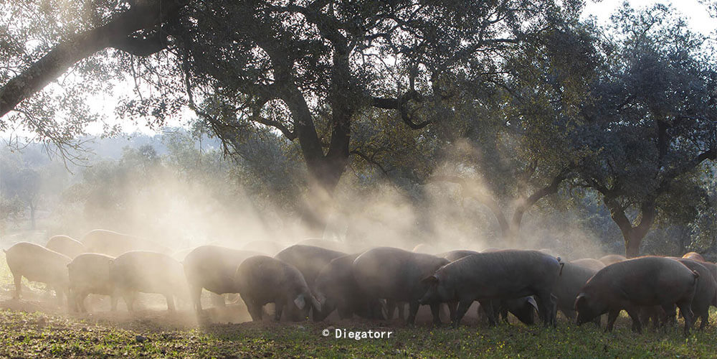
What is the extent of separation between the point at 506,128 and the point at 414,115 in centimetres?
489

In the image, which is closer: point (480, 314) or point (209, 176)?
point (480, 314)

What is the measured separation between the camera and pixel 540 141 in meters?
20.6

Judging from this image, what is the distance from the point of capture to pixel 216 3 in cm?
1395

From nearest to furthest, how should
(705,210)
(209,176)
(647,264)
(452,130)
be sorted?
1. (647,264)
2. (452,130)
3. (705,210)
4. (209,176)

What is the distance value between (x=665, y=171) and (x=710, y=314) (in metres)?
15.3

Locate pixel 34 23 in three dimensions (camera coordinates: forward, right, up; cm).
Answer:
(1366, -775, 374)

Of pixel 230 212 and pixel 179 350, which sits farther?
pixel 230 212

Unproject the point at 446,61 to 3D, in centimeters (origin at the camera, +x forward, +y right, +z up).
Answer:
(1589, 245, 329)

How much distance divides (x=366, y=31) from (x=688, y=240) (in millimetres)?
43724

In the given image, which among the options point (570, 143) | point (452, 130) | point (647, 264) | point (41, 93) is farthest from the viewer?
point (570, 143)

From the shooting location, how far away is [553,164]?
1014 inches

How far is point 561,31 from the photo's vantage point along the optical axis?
62.4 ft

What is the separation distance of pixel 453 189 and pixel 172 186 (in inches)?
1290

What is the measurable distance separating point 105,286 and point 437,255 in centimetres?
871

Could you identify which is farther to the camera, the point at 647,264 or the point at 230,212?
the point at 230,212

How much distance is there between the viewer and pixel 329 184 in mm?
20438

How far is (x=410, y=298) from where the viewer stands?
1246 cm

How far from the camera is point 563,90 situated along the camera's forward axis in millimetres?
24859

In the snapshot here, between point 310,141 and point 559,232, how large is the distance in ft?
159

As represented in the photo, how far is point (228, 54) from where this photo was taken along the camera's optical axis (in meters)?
13.6

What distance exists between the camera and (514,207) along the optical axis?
141ft

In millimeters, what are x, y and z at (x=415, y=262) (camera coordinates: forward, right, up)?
(12742, 1273, -1850)
